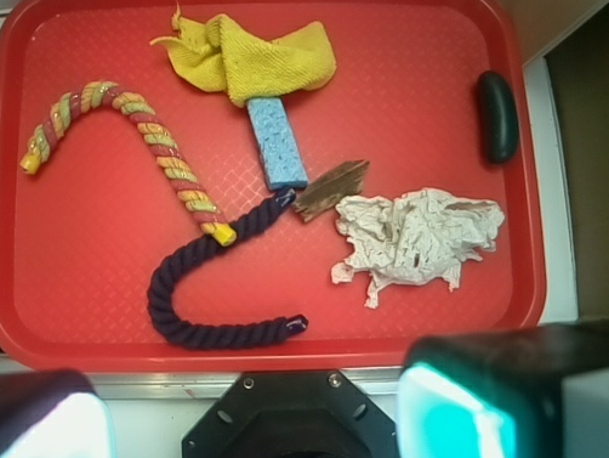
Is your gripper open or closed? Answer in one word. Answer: open
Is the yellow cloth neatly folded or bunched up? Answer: bunched up
distance camera the surface at column 16, row 111 Answer: The camera is 27.6 cm from the surface at column 16, row 111.
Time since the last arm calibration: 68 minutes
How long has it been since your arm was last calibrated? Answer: 68 minutes
Which one is more in the foreground, the surface at column 536, row 174 or the surface at column 117, row 333? Answer: The surface at column 117, row 333, by the look of it.
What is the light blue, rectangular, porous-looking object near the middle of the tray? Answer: a sponge
Distance to the pickle at pixel column 497, row 118 exceeds distance to the surface at column 75, row 307 by how much? Answer: Approximately 4.3 cm.
Would you say the paper wad at pixel column 417, row 239 lies more than 20 cm from where the camera is? Write 1 for yes and 0 for no. Answer: 1
